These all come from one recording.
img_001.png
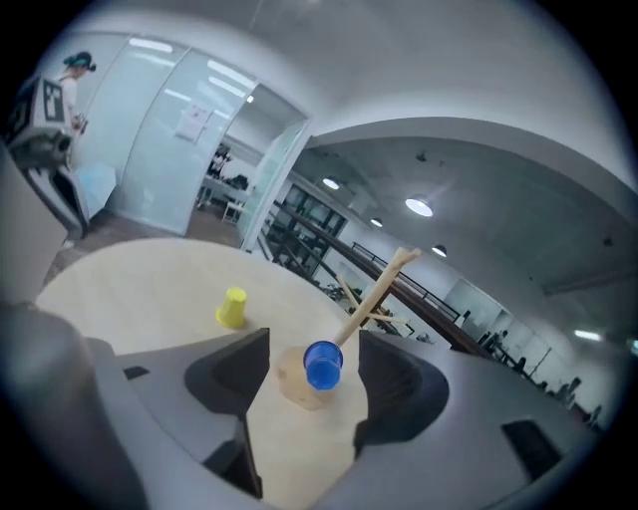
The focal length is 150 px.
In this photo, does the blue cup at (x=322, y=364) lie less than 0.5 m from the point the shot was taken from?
Yes.
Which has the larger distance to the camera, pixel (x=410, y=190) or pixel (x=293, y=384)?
pixel (x=410, y=190)
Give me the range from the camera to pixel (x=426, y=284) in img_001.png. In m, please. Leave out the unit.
4.64
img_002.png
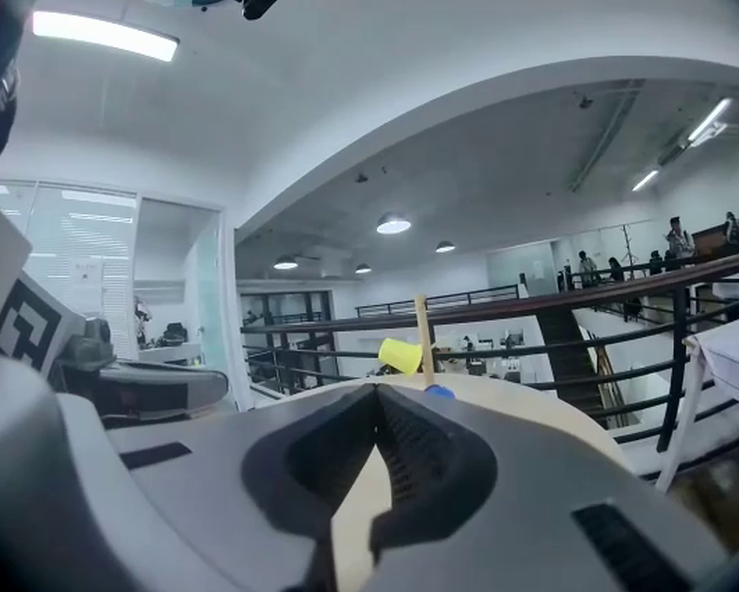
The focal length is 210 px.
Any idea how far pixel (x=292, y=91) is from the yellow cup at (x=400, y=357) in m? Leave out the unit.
2.72
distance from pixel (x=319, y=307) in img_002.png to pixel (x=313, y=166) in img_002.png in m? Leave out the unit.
5.54
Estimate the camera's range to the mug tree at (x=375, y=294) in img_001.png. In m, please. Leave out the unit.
0.23
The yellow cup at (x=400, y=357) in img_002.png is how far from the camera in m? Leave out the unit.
0.44
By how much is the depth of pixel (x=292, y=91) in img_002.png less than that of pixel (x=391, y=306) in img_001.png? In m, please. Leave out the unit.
3.49
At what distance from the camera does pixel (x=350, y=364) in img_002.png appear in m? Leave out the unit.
5.96
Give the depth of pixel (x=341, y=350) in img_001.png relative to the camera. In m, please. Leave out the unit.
0.44
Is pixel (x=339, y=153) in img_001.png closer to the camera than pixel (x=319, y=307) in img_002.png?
Yes.
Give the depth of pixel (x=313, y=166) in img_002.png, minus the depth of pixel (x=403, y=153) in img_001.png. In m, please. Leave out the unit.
-1.11
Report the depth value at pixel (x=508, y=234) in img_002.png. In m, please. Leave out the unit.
4.83
